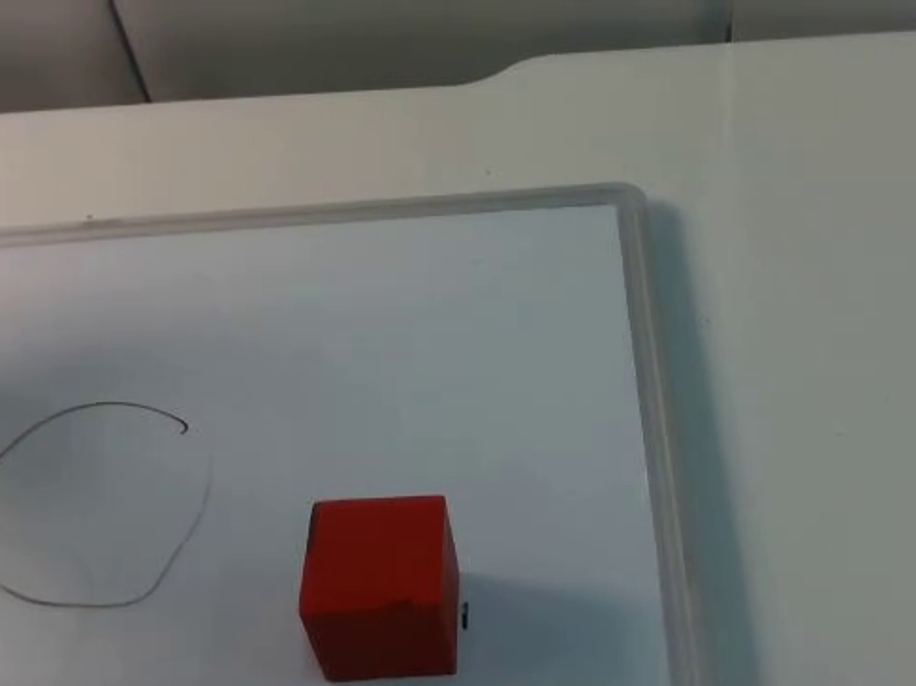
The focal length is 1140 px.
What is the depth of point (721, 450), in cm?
50.8
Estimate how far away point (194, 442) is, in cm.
52.2
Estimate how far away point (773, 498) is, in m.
0.49
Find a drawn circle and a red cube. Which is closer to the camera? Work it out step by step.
Drawn circle: at (85, 504), depth ≈ 50.2 cm
Red cube: at (384, 585), depth ≈ 39.9 cm
Compare the depths: 39.9 < 50.2
Closer: red cube
